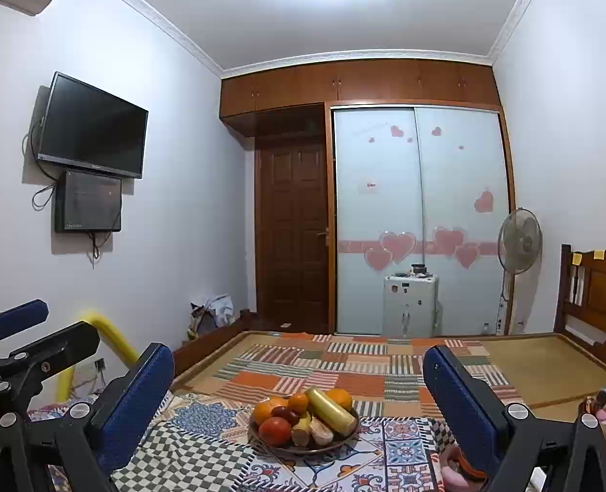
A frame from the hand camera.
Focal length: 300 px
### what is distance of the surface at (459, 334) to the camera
Approximately 2.115 m

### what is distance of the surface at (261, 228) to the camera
Approximately 3.210 m

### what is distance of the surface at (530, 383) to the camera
Approximately 0.797 m

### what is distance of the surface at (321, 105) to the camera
Approximately 2.406 m

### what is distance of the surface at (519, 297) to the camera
Approximately 1.753 m

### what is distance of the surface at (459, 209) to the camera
Approximately 2.130 m

